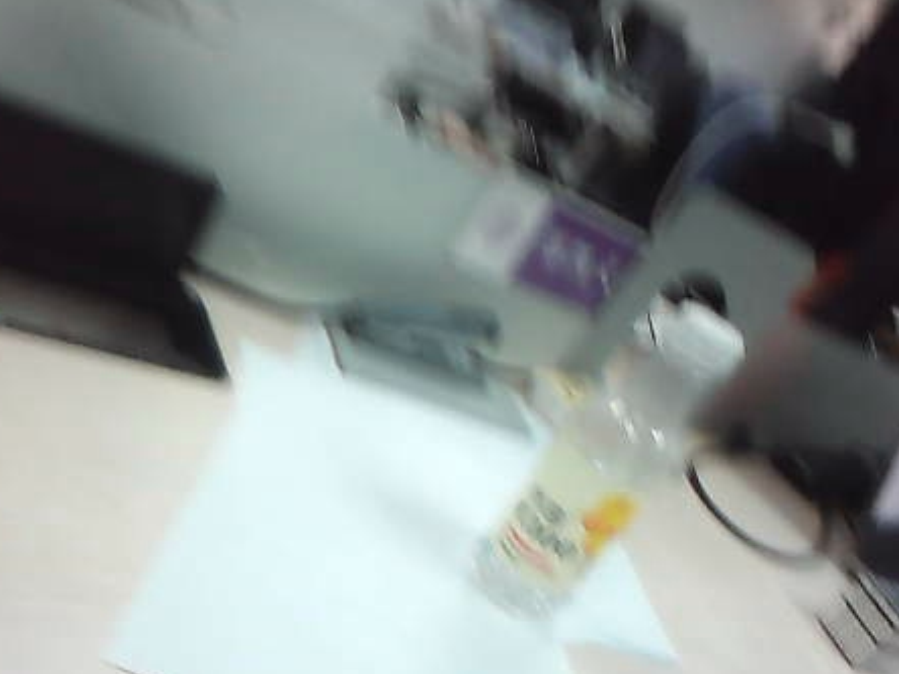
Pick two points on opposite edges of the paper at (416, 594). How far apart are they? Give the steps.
Actual size ≈ 23.1 cm
Opposite edges: (190, 497), (566, 659)
Size in the image = √((566 - 190)² + (659 - 497)²) = 409 px
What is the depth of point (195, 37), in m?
0.585
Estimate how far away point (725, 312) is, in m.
0.849
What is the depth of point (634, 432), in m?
0.493
